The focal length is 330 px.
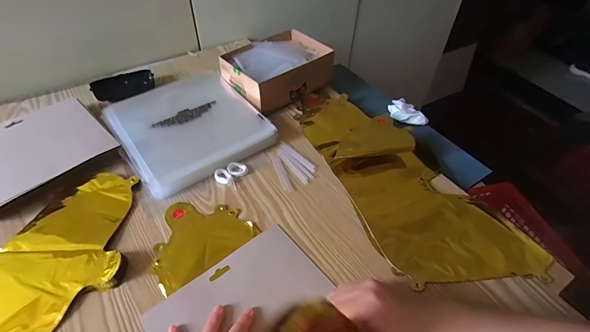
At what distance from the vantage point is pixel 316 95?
0.664 m

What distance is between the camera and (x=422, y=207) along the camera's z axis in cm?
47.3

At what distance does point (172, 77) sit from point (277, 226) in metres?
0.429

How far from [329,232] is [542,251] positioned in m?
0.278

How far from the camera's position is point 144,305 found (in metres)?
0.377

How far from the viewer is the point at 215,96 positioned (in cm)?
60.9

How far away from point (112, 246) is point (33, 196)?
0.170m

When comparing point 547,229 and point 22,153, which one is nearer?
point 22,153

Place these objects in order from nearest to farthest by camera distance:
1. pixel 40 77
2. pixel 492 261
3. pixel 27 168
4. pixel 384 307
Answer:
pixel 384 307
pixel 492 261
pixel 27 168
pixel 40 77

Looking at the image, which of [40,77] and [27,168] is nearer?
[27,168]

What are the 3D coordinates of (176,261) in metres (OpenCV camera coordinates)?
(-0.149, 0.119, 0.414)

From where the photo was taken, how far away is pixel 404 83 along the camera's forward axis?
1.604 metres

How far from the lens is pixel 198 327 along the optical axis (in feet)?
1.204

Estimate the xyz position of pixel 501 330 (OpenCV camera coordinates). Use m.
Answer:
(0.189, 0.150, 0.307)

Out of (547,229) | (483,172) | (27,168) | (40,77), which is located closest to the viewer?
(27,168)

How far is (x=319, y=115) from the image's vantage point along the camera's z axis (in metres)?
0.623

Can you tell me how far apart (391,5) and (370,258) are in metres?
1.191

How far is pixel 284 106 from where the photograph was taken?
644 mm

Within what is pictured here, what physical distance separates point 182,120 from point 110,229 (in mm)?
213

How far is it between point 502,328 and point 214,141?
17.40 inches

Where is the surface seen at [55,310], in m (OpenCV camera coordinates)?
(-0.266, 0.160, 0.366)

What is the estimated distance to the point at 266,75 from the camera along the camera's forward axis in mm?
599
